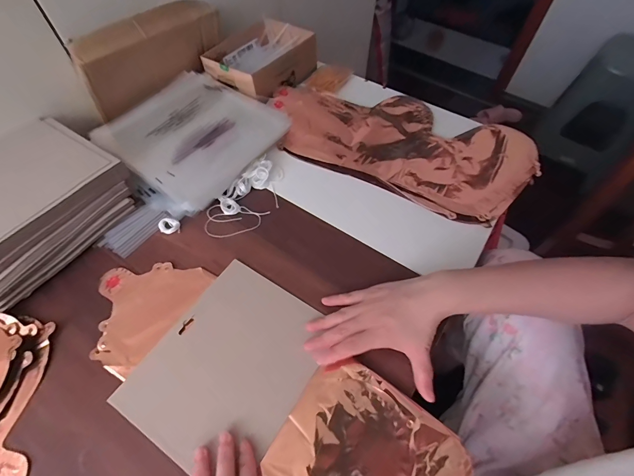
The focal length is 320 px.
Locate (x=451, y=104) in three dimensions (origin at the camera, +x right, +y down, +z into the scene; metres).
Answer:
(0.956, -0.949, 2.295)

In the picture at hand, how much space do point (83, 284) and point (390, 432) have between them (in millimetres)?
403

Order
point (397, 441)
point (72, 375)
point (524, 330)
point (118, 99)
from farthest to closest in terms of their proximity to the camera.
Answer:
point (118, 99) > point (524, 330) > point (72, 375) > point (397, 441)

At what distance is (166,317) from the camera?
0.39m

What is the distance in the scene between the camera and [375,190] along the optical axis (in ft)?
1.66

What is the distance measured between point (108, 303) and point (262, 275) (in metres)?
0.19

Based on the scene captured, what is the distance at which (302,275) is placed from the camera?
41.6 cm

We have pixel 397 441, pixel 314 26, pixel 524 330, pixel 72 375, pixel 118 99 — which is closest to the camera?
pixel 397 441

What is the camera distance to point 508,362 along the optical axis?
40.6 cm

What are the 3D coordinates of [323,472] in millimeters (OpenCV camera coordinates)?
(6, 222, 306)

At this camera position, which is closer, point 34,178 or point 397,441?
point 397,441

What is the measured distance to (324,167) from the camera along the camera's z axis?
20.54 inches

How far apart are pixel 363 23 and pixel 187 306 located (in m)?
1.20

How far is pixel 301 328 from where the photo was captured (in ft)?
1.25

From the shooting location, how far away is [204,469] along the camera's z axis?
0.970ft

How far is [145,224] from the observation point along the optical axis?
453 millimetres

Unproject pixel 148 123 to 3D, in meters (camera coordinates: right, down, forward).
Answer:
(-0.266, -0.180, 0.508)

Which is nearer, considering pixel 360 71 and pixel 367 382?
pixel 367 382

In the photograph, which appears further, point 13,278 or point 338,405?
point 13,278

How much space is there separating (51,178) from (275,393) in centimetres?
39.5

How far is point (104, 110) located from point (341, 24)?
103.2cm

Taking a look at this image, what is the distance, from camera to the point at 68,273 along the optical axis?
1.370 feet

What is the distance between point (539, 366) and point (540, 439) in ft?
0.29
